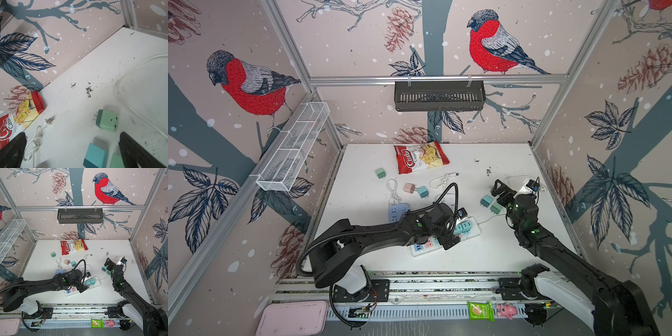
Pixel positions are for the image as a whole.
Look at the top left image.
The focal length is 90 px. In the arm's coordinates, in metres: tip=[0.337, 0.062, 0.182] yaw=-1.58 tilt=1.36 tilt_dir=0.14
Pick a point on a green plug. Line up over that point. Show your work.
Green plug: pixel (116, 160)
Where the gripper would land: (116, 162)
Gap right in the picture ≈ 0.002 m
Gap up in the picture ≈ 0.003 m
Picture right, in the arm's axes = (cos(yaw), sin(yaw)) = (cos(-1.58), sin(-1.58)) = (-0.009, -1.000)
Picture up, in the arm's axes = (-sin(yaw), cos(yaw)) = (1.000, -0.009)
Move = gap right * picture right + gap up * picture up = 0.002 * (-0.009, -1.000) + 0.003 * (1.000, -0.009) = (0.003, -0.002) m
Goal = tip + move = (0.337, 0.062) + (0.003, -0.002) = (0.340, 0.060) m
Length of the move = sqrt(0.003^2 + (-0.002)^2) = 0.004 m
Lined up before moving (within 0.02 m)? 0.004 < 0.02, so yes
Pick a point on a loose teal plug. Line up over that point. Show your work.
Loose teal plug: pixel (95, 155)
Where the gripper would land: (116, 162)
Gap right in the picture ≈ -0.038 m
Gap up in the picture ≈ 0.015 m
Picture right, in the arm's axes = (cos(yaw), sin(yaw)) = (cos(-1.58), sin(-1.58)) = (-0.009, -1.000)
Picture up, in the arm's axes = (-sin(yaw), cos(yaw)) = (1.000, -0.009)
Move = gap right * picture right + gap up * picture up = -0.038 * (-0.009, -1.000) + 0.015 * (1.000, -0.009) = (0.015, 0.038) m
Goal = tip + move = (0.337, 0.062) + (0.015, 0.038) = (0.352, 0.100) m
Length of the move = sqrt(0.015^2 + 0.038^2) = 0.041 m
Lined up before moving (within 0.02 m)? 0.041 >= 0.02, so no
